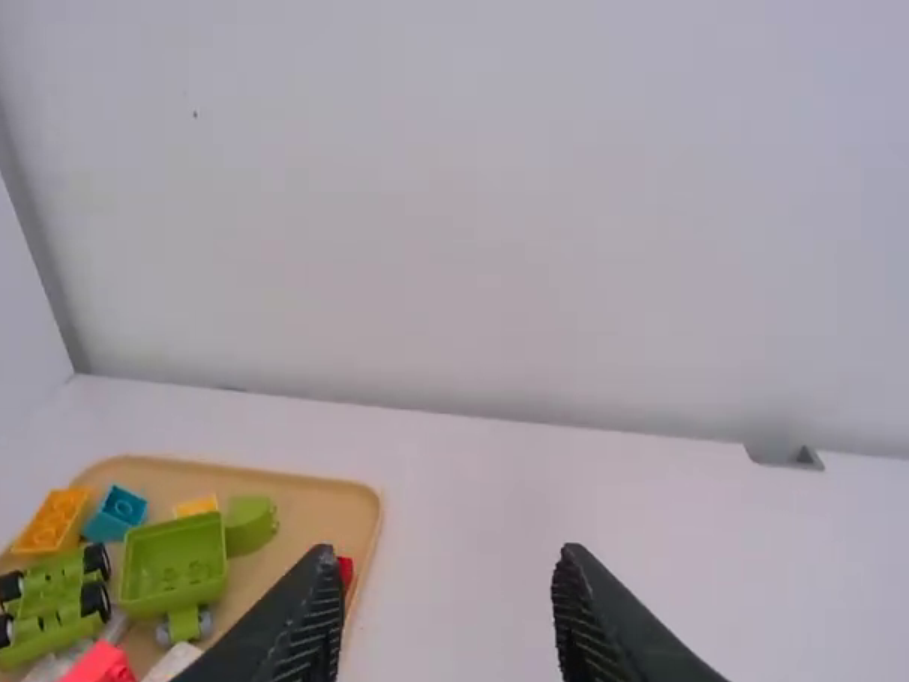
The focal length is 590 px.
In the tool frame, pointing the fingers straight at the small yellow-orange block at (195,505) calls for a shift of 0.192 m left and 0.225 m down.
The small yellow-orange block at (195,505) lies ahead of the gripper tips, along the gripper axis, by 0.289 m.
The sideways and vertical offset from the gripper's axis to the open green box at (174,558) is 0.187 m left and 0.227 m down.
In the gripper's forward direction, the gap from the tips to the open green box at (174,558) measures 0.235 m.
